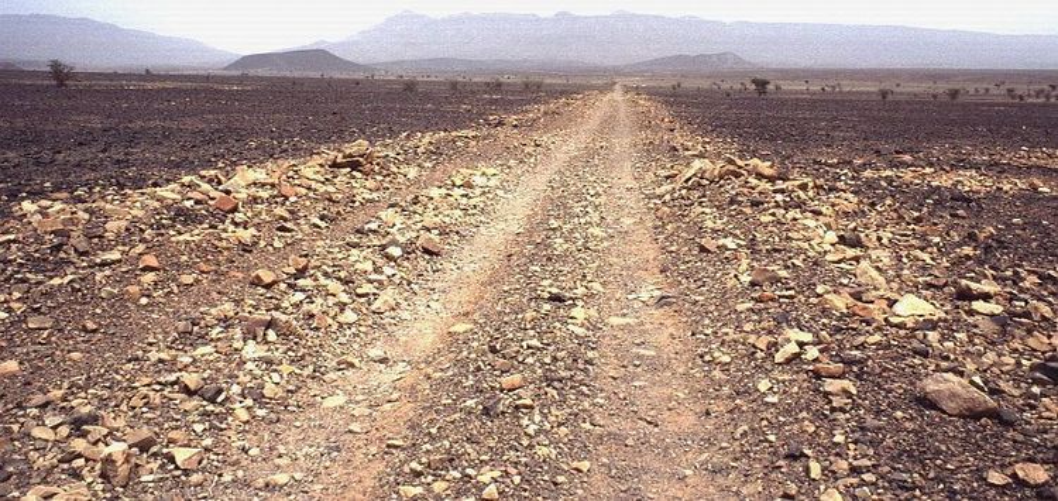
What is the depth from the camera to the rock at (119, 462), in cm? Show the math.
Edges: (117, 442), (117, 486)
Physical span across the view ≈ 33.3 cm
Apparent span = 486 − 442 = 44 px
Focal length ≈ 620 px
Distance from the camera = focal length × physical span / apparent span = 620 × 33.3 / 44 = 469.2 cm
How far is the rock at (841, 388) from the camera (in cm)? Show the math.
Edges: (820, 388), (857, 390)
Physical span across the view ≈ 32.0 cm
Apparent span = √((857 − 820)² + (390 − 388)²) = 37 px
Distance from the camera = focal length × physical span / apparent span = 620 × 32.0 / 37 = 536.2 cm
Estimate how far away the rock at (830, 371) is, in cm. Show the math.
Edges: (811, 370), (845, 371)
Physical span across the view ≈ 32.0 cm
Apparent span = √((845 − 811)² + (371 − 370)²) = 34 px
Distance from the camera = focal length × physical span / apparent span = 620 × 32.0 / 34 = 583.5 cm
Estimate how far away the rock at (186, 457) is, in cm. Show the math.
Edges: (168, 453), (204, 454)
Physical span across the view ≈ 28.3 cm
Apparent span = √((204 − 168)² + (454 − 453)²) = 36 px
Distance from the camera = focal length × physical span / apparent span = 620 × 28.3 / 36 = 487.4 cm
